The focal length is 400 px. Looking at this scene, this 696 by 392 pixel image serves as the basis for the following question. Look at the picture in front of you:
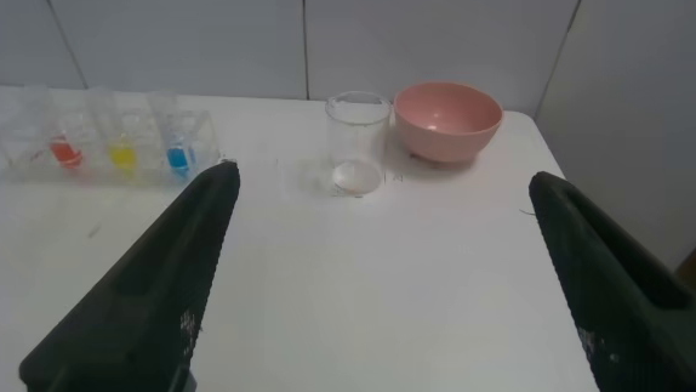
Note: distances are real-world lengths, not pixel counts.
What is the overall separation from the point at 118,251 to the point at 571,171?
0.757 meters

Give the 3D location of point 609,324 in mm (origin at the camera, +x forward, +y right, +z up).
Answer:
(82, 55, -27)

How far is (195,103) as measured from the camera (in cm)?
67.7

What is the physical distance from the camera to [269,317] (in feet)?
1.211

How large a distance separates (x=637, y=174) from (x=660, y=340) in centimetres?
82.9

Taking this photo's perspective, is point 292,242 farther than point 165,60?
No

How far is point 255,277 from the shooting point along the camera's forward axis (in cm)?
40.4

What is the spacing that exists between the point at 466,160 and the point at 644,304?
50.6cm

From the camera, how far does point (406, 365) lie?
336 mm

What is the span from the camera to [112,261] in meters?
0.416

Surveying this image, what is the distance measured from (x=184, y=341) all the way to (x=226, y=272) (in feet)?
1.115

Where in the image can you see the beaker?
(358,142)

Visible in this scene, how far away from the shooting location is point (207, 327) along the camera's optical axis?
0.361 meters

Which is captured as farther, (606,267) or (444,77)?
(444,77)

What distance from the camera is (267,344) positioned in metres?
0.349

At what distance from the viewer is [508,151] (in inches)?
23.03

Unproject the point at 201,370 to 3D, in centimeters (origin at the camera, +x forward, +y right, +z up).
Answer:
(33.1, -12.3, -14.7)
